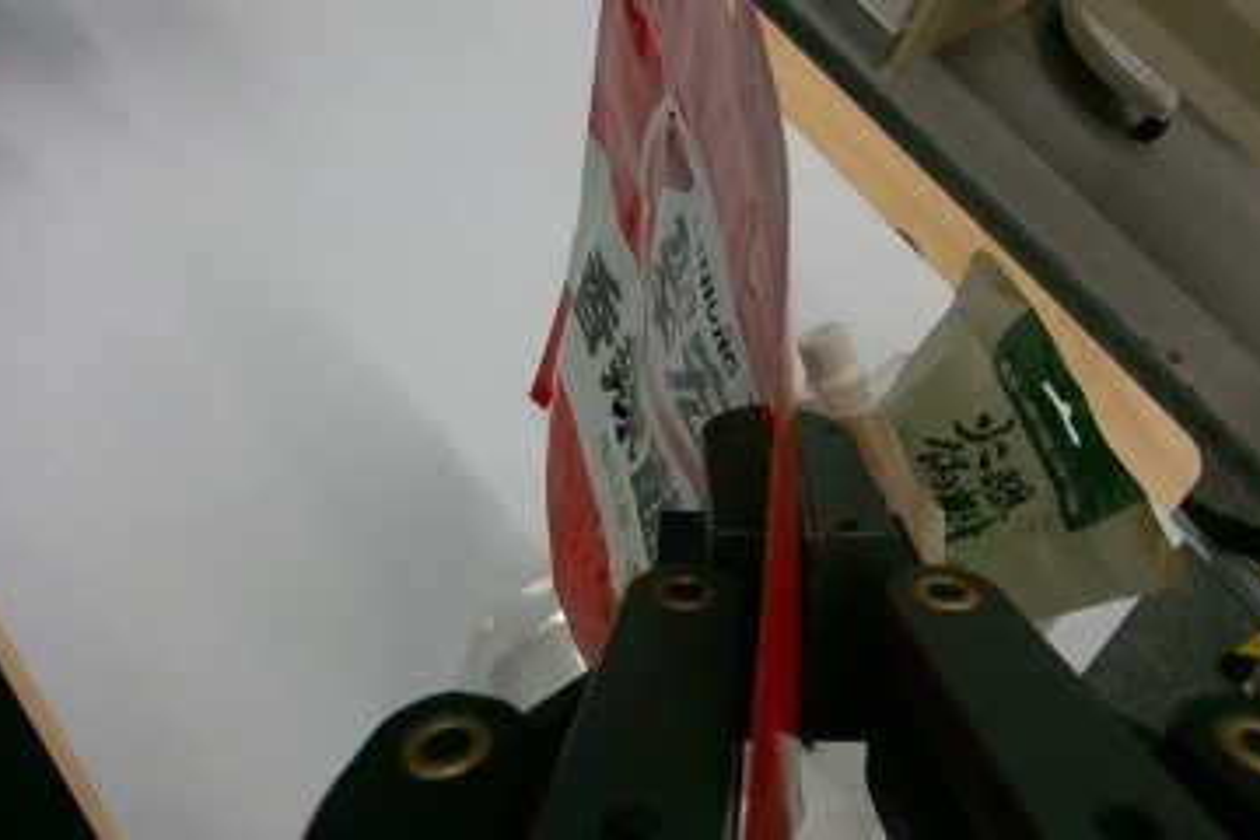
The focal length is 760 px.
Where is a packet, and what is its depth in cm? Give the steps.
Pixel: (1051, 523)
Edges: (931, 334), (1093, 605)
Size in pixels = √((1093 − 931)² + (605 − 334)²) = 316 px
Actual size ≈ 12.1 cm
Distance = focal length × actual size ÷ size in pixels = 760 × 12.1 ÷ 316 = 29.1 cm
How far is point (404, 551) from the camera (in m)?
0.336
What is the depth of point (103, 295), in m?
0.352
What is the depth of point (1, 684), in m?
0.296
